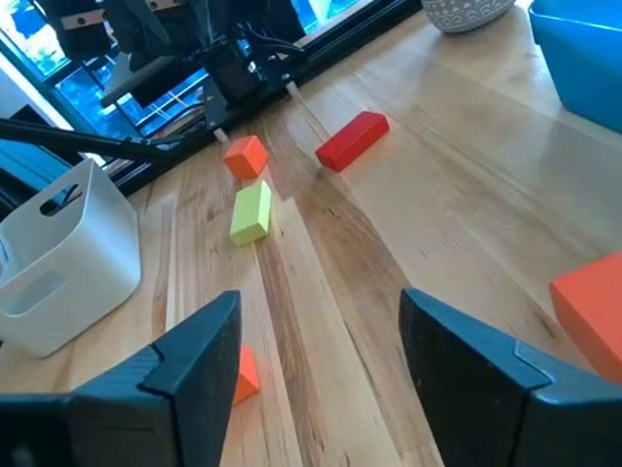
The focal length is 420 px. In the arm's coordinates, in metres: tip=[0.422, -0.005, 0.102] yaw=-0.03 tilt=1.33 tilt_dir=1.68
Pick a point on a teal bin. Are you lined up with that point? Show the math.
Teal bin: at (616, 43)
Going straight down, the gripper lands: below the image
Error right in the image ≈ 0.143 m
Error up in the image ≈ 0.133 m
Image right, in the arm's axes = (cos(yaw), sin(yaw)) = (cos(-0.03), sin(-0.03)) = (1.000, -0.030)
Image up, in the arm's axes = (-sin(yaw), cos(yaw)) = (0.030, 1.000)
Move = error right × image right + error up × image up = 0.143 × (1.000, -0.030) + 0.133 × (0.030, 1.000) = (0.147, 0.129) m
New position = tip + move = (0.422, -0.005) + (0.147, 0.129) = (0.569, 0.124) m
Length of the move = √(0.147² + 0.129²) = 0.196 m
Lined up (within 0.02 m)? 0.196 ≥ 0.02, so no
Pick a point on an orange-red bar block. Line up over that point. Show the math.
Orange-red bar block: at (249, 370)
Going straight down, the gripper lands: below the image
Error right in the image ≈ -0.088 m
Error up in the image ≈ 0.069 m
Image right, in the arm's axes = (cos(yaw), sin(yaw)) = (cos(-0.03), sin(-0.03)) = (1.000, -0.030)
Image up, in the arm's axes = (-sin(yaw), cos(yaw)) = (0.030, 1.000)
Move = error right × image right + error up × image up = -0.088 × (1.000, -0.030) + 0.069 × (0.030, 1.000) = (-0.086, 0.072) m
New position = tip + move = (0.422, -0.005) + (-0.086, 0.072) = (0.336, 0.067) m
Length of the move = √((-0.086)² + 0.072²) = 0.112 m
Lined up to begin with (within 0.02 m)? 0.112 ≥ 0.02, so no
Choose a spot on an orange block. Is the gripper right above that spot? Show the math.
Orange block: at (246, 155)
Going straight down, the gripper lands: below the image
Error right in the image ≈ -0.090 m
Error up in the image ≈ 0.291 m
Image right, in the arm's axes = (cos(yaw), sin(yaw)) = (cos(-0.03), sin(-0.03)) = (1.000, -0.030)
Image up, in the arm's axes = (-sin(yaw), cos(yaw)) = (0.030, 1.000)
Move = error right × image right + error up × image up = -0.090 × (1.000, -0.030) + 0.291 × (0.030, 1.000) = (-0.081, 0.294) m
New position = tip + move = (0.422, -0.005) + (-0.081, 0.294) = (0.341, 0.289) m
Length of the move = √((-0.081)² + 0.294²) = 0.305 m
Lined up (within 0.02 m)? 0.305 ≥ 0.02, so no
